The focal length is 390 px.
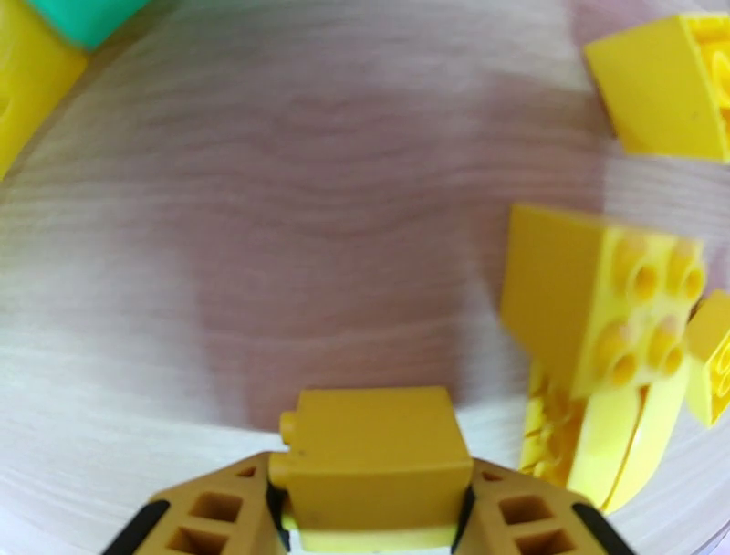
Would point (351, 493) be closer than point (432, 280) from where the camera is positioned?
Yes

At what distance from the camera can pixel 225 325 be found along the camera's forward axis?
0.299 ft

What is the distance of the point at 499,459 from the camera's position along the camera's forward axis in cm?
11.2

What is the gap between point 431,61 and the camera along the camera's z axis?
0.251 ft

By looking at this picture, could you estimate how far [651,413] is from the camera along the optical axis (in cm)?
7.3

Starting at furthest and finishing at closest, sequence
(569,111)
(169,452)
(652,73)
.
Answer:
(169,452) → (569,111) → (652,73)

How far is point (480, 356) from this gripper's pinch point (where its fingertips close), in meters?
0.041

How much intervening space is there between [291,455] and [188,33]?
10.0 cm

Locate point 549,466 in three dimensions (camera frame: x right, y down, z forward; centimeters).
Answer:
(5.1, 5.1, 8.8)

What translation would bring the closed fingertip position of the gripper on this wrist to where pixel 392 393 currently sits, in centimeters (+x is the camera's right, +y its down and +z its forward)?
(0.4, -2.0, 0.6)

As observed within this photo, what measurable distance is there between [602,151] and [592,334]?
0.193ft

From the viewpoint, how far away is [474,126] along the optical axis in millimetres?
82

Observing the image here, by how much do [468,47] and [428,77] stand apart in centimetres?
1.4

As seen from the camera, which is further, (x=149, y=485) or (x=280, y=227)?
(x=149, y=485)

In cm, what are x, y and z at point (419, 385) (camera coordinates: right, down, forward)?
(1.4, 2.7, 10.0)

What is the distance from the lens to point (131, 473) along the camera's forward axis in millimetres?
105

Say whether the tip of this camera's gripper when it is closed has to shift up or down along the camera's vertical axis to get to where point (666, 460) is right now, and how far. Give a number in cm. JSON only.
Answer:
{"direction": "down", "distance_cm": 4.2}

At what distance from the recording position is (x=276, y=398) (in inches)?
3.86

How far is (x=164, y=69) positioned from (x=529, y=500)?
0.429 feet

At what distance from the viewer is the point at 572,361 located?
6.0 cm

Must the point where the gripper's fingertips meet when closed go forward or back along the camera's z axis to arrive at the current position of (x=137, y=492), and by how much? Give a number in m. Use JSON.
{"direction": "forward", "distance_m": 0.018}

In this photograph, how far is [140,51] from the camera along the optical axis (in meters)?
0.069

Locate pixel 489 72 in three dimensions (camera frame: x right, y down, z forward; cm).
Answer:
(2.9, -5.1, 7.8)

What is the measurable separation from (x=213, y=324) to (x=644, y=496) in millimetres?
222

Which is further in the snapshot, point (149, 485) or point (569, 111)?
point (149, 485)

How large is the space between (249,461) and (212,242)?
5.3cm

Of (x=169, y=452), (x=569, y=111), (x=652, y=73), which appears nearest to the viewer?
(x=652, y=73)
